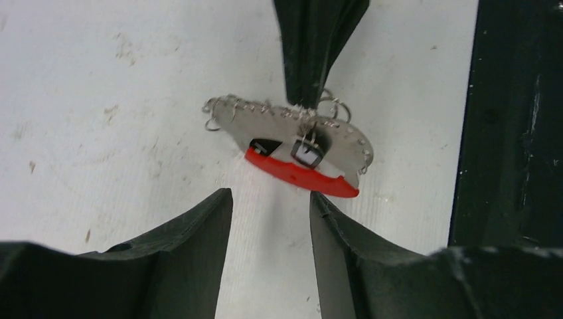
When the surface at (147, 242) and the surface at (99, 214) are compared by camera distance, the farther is the surface at (99, 214).
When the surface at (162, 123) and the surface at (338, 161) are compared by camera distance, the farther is the surface at (162, 123).
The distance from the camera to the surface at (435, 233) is 10.7 inches.
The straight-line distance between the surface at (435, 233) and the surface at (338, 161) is 5.7 inches.
